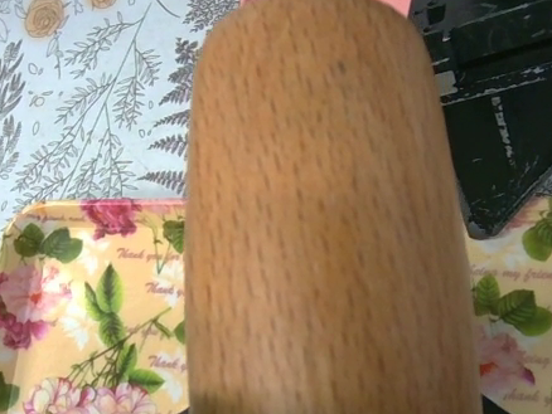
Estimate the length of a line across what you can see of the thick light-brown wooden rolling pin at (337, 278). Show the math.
True size ≈ 3.0 cm
Edges: (187, 286), (466, 273)
Size in the image = √((466 − 187)² + (286 − 273)²) = 279 px
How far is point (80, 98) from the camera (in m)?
0.305
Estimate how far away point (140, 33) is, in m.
0.306
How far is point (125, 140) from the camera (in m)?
0.292
